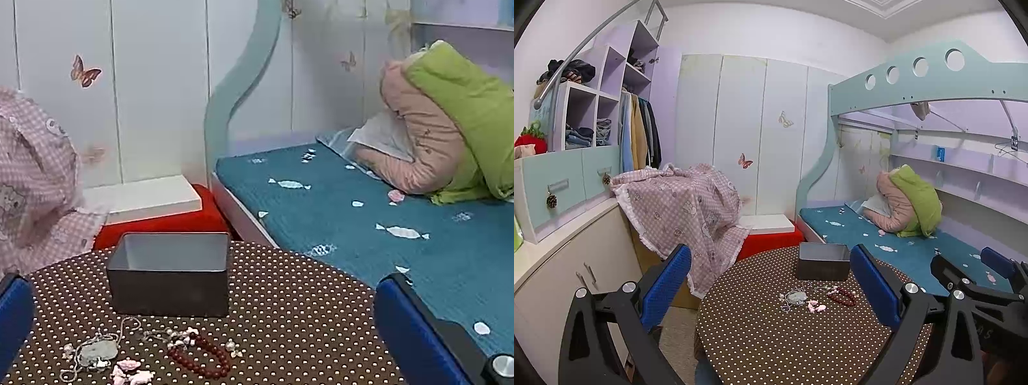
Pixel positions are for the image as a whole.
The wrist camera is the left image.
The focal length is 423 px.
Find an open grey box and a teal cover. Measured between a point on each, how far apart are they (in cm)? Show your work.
Open grey box: pixel (169, 273), depth ≈ 46.7 cm
Teal cover: pixel (477, 247), depth ≈ 102.6 cm
Offset in the image plane ≈ 85.0 cm
Depth offset = 102.6 - 46.7 = 55.9 cm
Distance = √(offset in the image plane² + depth offset²) = √(85.0² + 55.9²) = 101.7 cm
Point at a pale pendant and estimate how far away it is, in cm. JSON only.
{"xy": [97, 352], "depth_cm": 41.8}
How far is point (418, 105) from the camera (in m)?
1.390
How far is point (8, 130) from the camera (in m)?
1.236
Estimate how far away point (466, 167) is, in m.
1.250
